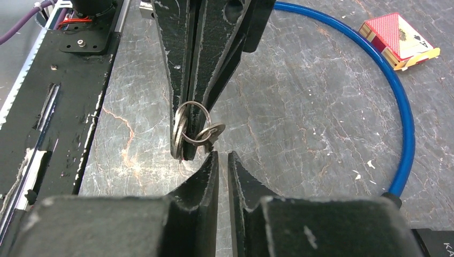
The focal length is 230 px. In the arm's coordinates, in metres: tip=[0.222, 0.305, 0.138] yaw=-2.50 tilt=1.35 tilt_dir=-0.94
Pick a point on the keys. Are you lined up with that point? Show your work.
Keys: pixel (212, 131)
Going straight down, the gripper lands at: (220, 194)
Gap right in the image ≈ -0.007 m
Gap up in the image ≈ -0.001 m
Image right, in the arm's axes = (cos(yaw), sin(yaw)) = (cos(-2.50), sin(-2.50)) = (-0.801, -0.598)
Image up, in the arm's axes = (-sin(yaw), cos(yaw)) = (0.598, -0.801)
Move = gap right × image right + gap up × image up = -0.007 × (-0.801, -0.598) + (-0.001) × (0.598, -0.801) = (0.005, 0.005) m
New position = tip + move = (0.222, 0.305) + (0.005, 0.005) = (0.227, 0.310) m
Distance to move = √(0.005² + 0.005²) = 0.007 m
Lined up (within 0.02 m)? 0.007 < 0.02, so yes
